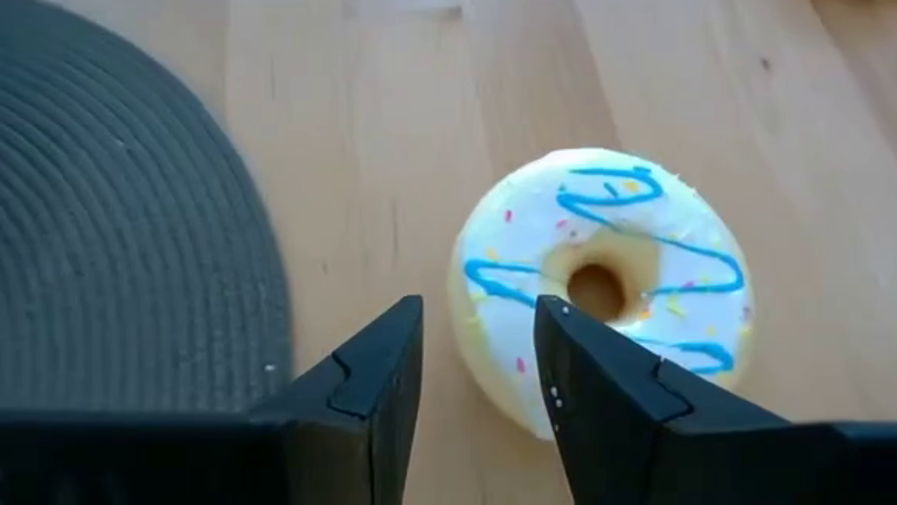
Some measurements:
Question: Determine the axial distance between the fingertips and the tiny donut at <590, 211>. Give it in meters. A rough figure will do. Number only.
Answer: 0.03

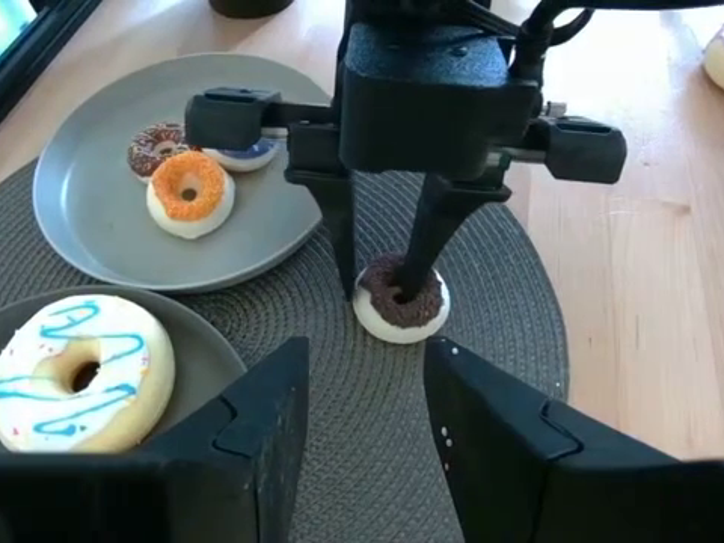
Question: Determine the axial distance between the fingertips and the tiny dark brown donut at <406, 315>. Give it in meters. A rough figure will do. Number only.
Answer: 0.13

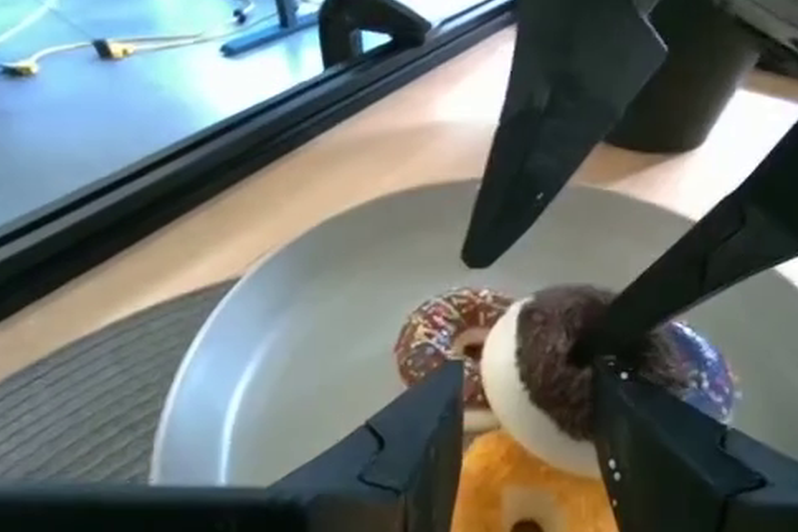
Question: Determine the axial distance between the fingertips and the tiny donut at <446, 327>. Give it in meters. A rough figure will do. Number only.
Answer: 0.05

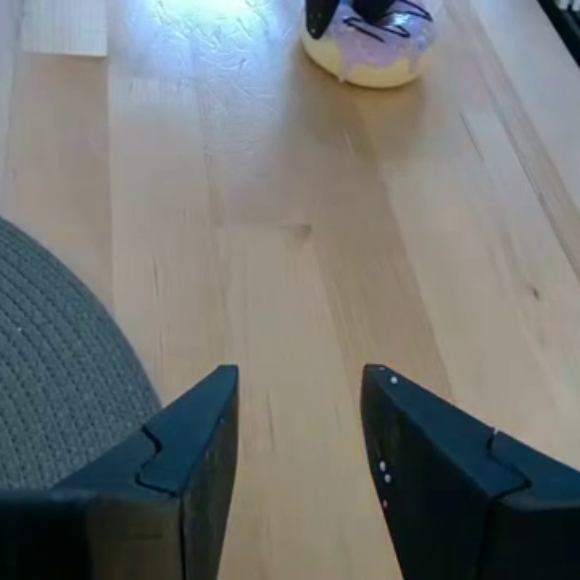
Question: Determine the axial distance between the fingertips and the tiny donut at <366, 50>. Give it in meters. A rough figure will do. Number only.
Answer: 0.23

